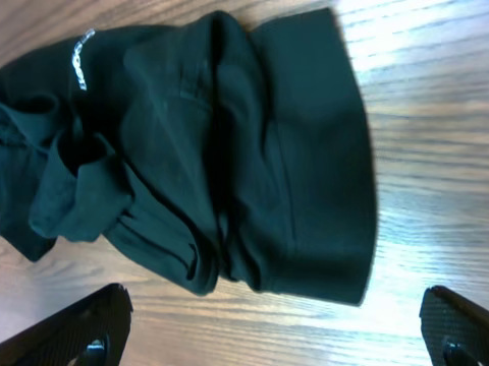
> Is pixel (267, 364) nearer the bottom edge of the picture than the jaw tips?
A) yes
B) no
A) yes
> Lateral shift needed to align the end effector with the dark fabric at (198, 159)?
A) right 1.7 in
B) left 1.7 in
B) left 1.7 in
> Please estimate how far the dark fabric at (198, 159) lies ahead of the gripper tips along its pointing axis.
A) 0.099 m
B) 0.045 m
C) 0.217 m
A) 0.099 m
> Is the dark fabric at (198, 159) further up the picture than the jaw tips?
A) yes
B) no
A) yes
